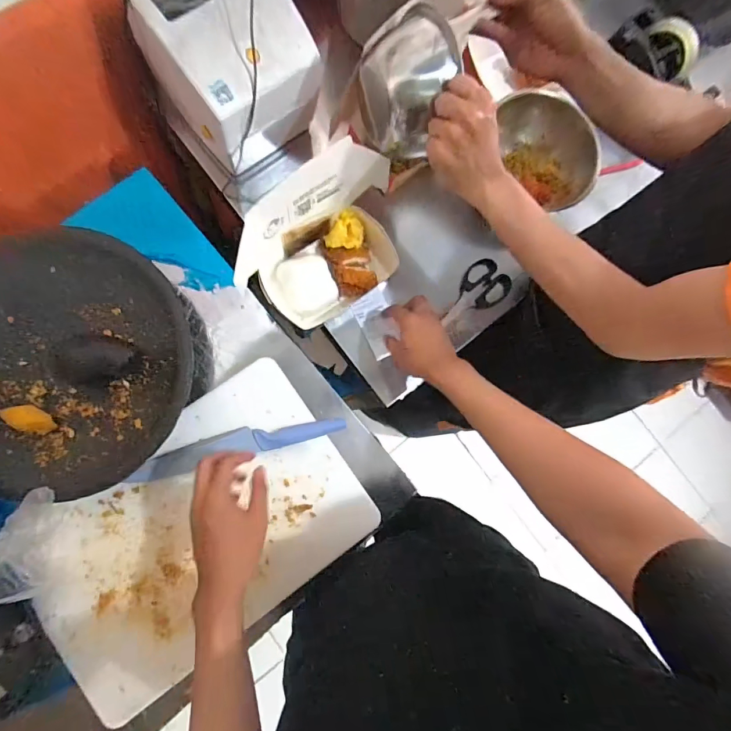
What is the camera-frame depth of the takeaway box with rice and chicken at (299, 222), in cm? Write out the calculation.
Opposite edges: (234, 283), (389, 160)
Actual size across the line of sight ≈ 27.6 cm
Apparent size = sqrt((389 - 234)^2 + (283 - 160)^2) = 198 px
Focal length ≈ 420 px
Depth = focal length * actual size / apparent size = 420 * 27.6 / 198 = 58.5 cm
